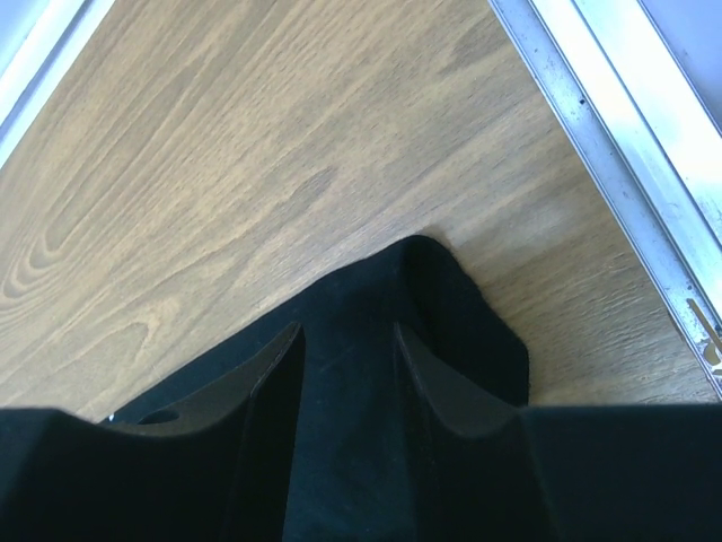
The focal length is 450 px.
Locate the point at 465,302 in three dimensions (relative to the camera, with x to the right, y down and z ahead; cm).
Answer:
(3.3, 0.9, 14.5)

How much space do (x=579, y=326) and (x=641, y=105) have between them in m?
0.07

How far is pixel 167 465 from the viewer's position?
0.05 metres

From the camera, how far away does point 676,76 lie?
145 mm

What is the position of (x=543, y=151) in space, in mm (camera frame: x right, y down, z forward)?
(54, -37, 133)

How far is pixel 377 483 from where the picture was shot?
0.554 ft

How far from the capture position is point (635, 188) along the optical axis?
0.14 m

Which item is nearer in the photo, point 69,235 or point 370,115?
point 370,115

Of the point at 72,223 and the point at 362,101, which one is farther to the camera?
the point at 72,223

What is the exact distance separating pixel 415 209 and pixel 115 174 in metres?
0.16

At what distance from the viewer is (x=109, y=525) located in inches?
1.79

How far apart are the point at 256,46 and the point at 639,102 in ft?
0.45

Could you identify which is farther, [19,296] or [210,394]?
[19,296]

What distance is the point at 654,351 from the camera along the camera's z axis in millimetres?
127

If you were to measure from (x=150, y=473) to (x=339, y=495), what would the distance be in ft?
0.47

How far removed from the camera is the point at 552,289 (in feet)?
0.45

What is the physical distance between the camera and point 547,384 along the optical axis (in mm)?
142

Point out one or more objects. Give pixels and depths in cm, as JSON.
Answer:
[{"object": "aluminium rail", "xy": [609, 148], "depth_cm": 14.6}, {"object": "cloth", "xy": [463, 317], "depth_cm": 14.5}]
